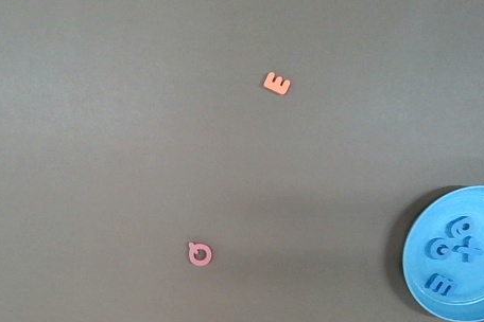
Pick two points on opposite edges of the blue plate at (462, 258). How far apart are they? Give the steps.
Real span ≈ 19.3 cm
Edge pixels: (462, 189), (462, 321)
Span in pixels = 321 − 189 = 132 px
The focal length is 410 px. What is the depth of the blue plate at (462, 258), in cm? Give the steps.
Distance = focal length × real span ÷ span in pixels = 410 × 19.3 ÷ 132 = 59.9 cm
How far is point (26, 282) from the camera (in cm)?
60.5
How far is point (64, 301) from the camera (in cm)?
60.9
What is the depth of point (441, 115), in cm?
56.2
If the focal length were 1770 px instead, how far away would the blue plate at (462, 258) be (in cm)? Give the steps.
Distance = focal length × real span ÷ span in pixels = 1770 × 19.3 ÷ 132 = 258.8 cm
